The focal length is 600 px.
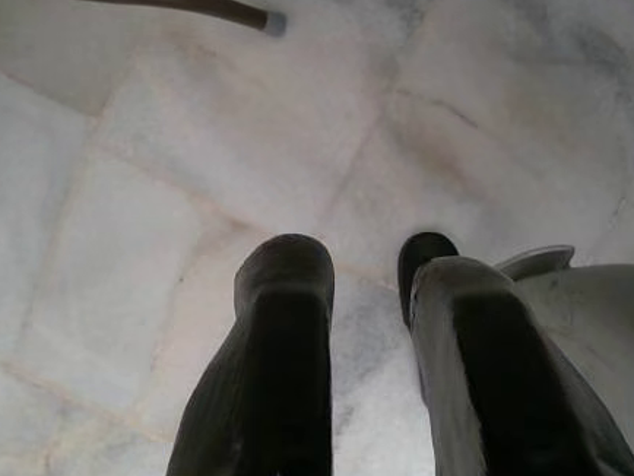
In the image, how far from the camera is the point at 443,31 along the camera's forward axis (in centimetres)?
63.4

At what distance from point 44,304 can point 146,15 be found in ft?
1.11

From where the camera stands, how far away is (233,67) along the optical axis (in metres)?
0.64

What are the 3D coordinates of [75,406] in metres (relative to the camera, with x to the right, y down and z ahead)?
(-0.263, 0.183, 0.656)

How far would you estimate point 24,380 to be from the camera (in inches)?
25.91

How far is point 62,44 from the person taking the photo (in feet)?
2.14

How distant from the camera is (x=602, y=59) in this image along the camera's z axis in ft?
2.06

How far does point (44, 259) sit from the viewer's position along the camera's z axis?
0.66 m

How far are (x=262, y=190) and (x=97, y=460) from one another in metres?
0.34

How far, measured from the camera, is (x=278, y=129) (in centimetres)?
64.1

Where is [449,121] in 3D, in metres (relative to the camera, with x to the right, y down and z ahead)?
(0.142, -0.125, 0.634)

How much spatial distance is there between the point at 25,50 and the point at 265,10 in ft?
0.90

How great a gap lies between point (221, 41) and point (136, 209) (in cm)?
20.6

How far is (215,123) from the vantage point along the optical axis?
2.114 feet

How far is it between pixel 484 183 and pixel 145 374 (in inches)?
16.49

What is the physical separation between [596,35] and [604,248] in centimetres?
23.0

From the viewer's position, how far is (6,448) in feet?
2.16

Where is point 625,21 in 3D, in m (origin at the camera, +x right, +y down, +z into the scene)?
(0.334, -0.234, 0.627)
